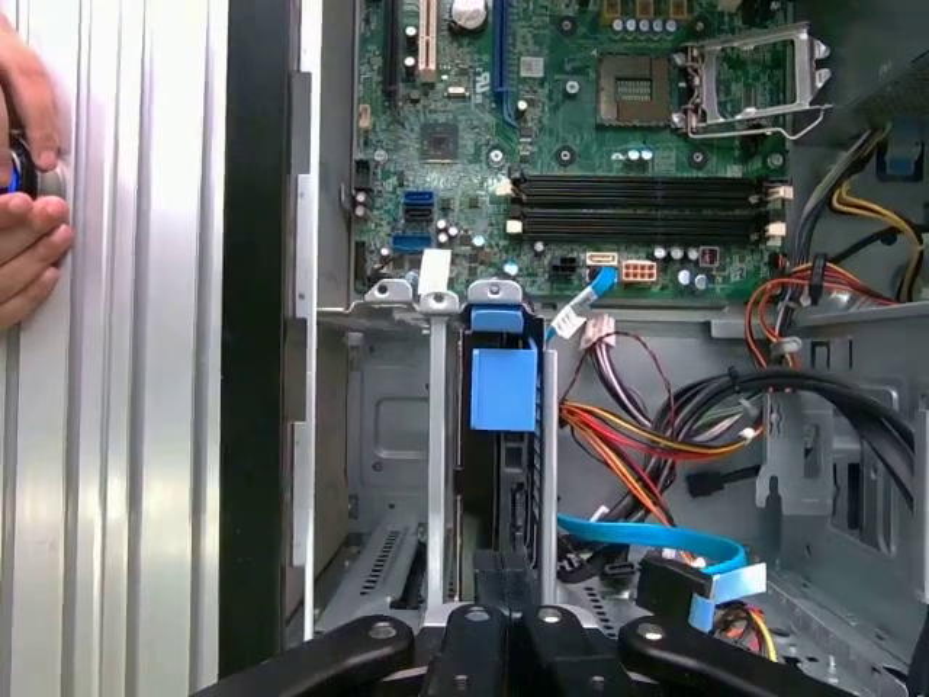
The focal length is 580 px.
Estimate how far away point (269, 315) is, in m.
0.170
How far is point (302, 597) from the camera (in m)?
0.178
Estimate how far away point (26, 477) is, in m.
0.348
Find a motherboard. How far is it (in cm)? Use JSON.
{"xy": [530, 145], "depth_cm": 32.4}
